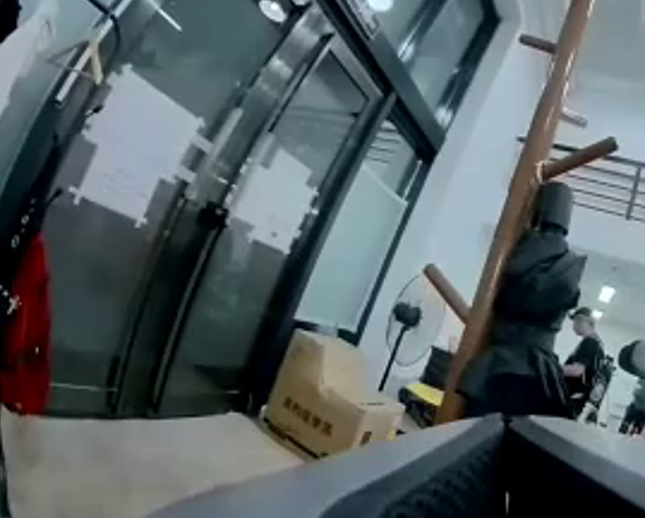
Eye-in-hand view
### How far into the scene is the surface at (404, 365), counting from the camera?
In camera coordinates, the surface at (404, 365) has a depth of 2.70 m.

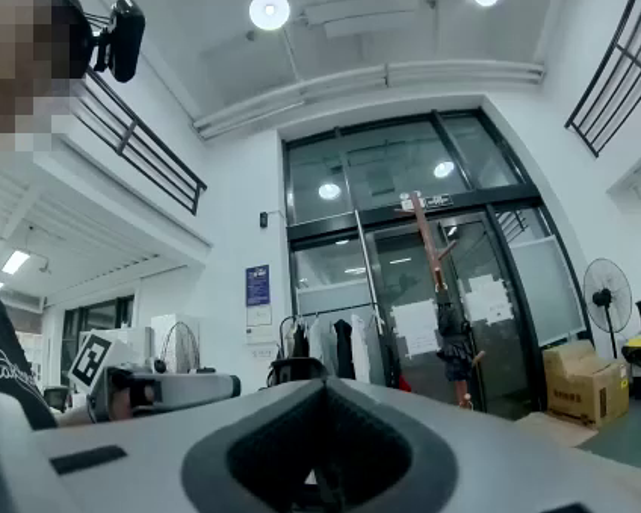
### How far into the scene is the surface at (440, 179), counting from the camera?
In camera coordinates, the surface at (440, 179) has a depth of 2.80 m.

